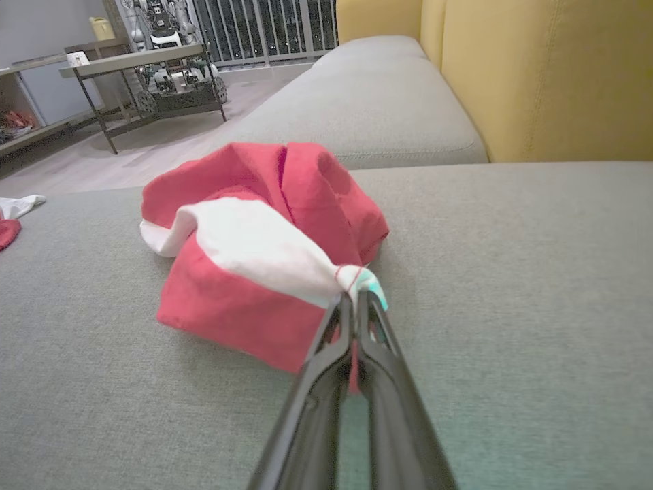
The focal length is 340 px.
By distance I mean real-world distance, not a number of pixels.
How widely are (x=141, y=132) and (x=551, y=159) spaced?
2588mm

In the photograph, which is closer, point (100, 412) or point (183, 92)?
point (100, 412)

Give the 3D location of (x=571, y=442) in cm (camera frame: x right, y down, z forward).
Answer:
(10.7, 8.6, 13.1)

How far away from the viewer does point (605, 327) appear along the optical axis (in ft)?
0.565

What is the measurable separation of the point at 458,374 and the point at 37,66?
9.636ft

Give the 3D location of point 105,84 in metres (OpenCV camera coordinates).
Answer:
(-1.636, -1.192, 2.659)

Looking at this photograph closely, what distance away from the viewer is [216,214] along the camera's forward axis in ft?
0.582

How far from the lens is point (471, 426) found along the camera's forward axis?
0.472 ft

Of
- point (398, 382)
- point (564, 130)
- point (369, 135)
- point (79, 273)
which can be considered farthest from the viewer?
point (369, 135)

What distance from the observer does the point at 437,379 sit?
6.46 inches

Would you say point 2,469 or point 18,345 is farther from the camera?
point 18,345

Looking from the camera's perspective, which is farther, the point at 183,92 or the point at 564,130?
the point at 183,92

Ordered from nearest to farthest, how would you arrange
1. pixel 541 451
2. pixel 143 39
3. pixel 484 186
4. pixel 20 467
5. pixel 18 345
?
pixel 541 451
pixel 20 467
pixel 18 345
pixel 484 186
pixel 143 39

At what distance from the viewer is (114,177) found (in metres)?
1.740

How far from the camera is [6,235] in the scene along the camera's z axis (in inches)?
14.77

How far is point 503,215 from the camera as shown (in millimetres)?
277

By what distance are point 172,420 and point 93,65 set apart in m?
2.260

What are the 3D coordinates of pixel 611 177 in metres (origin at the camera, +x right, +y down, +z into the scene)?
(0.290, -0.069, 0.322)

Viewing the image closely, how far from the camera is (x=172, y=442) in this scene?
6.41 inches

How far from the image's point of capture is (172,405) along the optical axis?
178 millimetres

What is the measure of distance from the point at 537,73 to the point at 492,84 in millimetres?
157

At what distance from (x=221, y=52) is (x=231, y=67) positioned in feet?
0.552

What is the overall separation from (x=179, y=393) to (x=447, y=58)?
134.1cm
